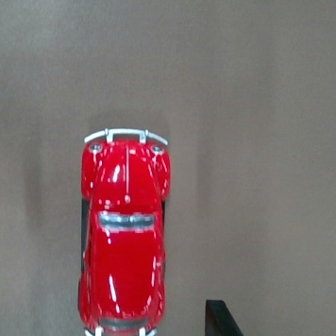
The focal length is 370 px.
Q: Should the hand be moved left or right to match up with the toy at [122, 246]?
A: Right.
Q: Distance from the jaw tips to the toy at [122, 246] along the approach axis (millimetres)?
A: 5mm.
